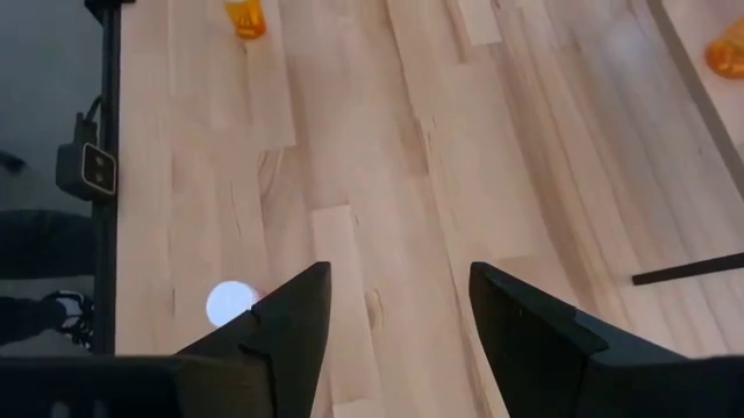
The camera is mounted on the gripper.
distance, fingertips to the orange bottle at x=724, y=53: 34.2cm
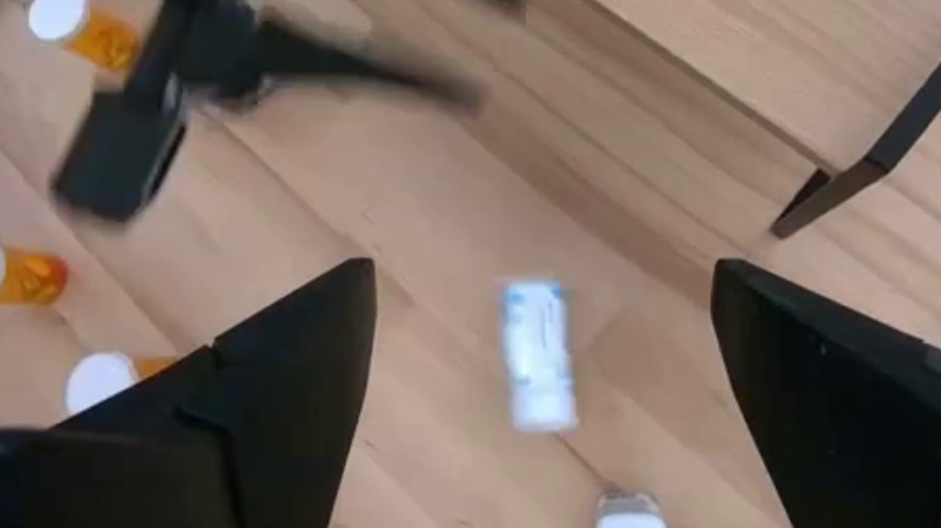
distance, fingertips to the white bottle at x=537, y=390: 29.5cm
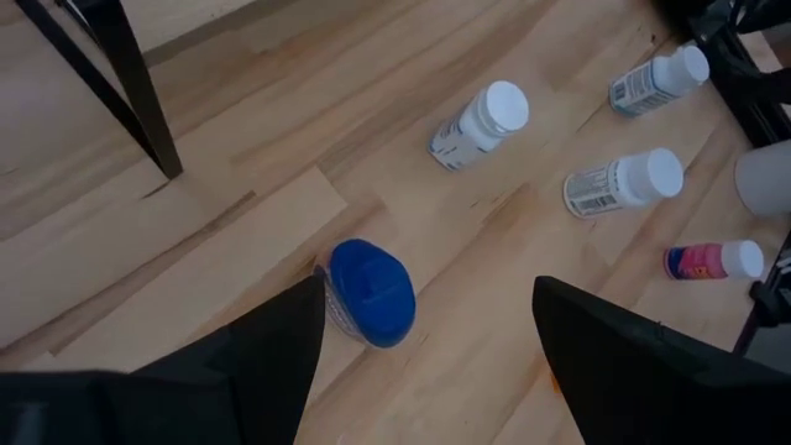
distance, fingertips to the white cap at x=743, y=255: 43.5cm
